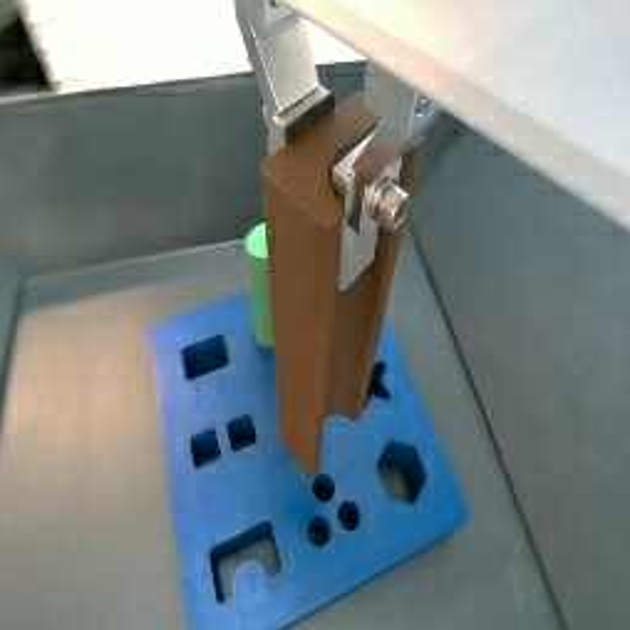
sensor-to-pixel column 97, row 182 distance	421 millimetres
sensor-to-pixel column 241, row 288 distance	467 millimetres
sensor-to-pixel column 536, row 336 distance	389 millimetres
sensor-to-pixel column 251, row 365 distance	368 millimetres
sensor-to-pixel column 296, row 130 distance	128 millimetres
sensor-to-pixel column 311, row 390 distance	175 millimetres
